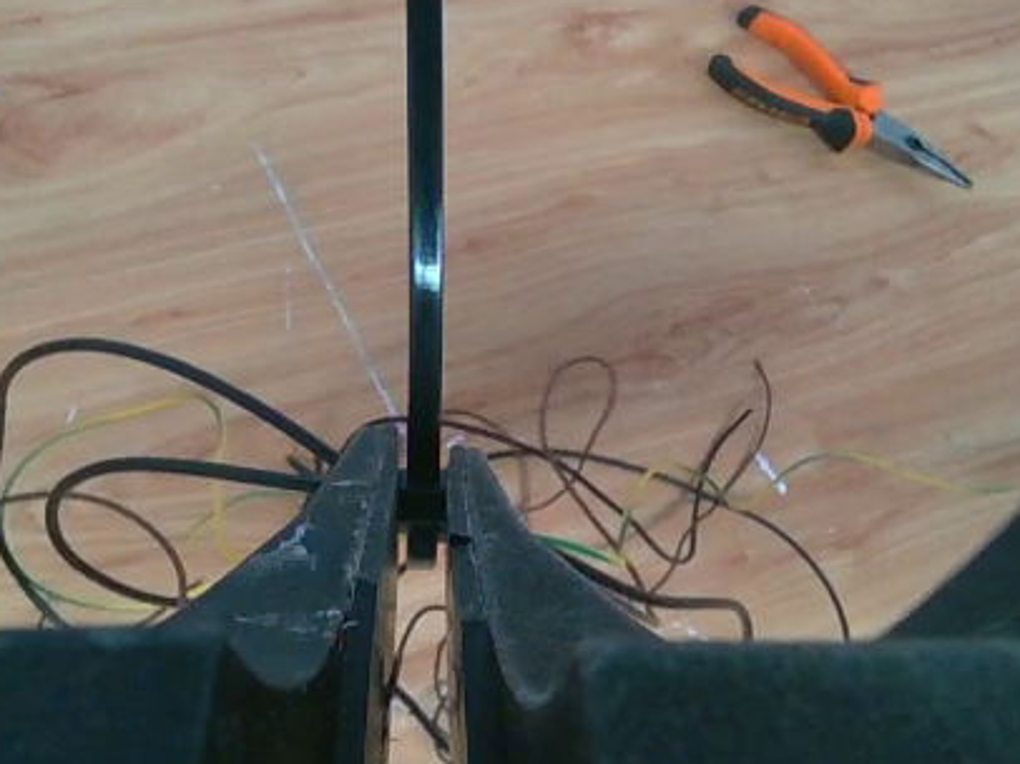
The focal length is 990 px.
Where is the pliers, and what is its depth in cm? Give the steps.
Pixel: (850, 121)
Edges: (828, 144), (865, 82)
Size in pixels = sqrt((865 - 828)^2 + (144 - 82)^2) = 72 px
Real size ≈ 4.2 cm
Distance = focal length * real size / size in pixels = 990 * 4.2 / 72 = 57.8 cm
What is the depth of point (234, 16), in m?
0.498
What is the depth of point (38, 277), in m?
0.428
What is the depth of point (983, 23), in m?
0.621
